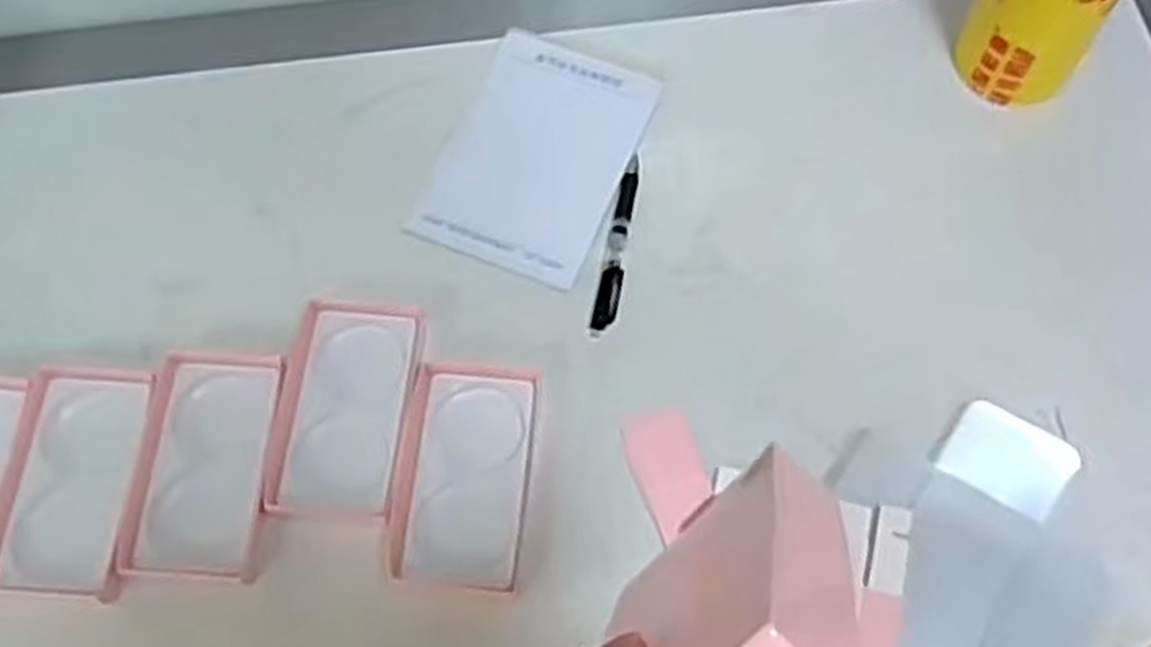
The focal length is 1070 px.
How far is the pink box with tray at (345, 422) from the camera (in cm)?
69.9
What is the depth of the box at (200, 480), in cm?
68.3
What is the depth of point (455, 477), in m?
0.669
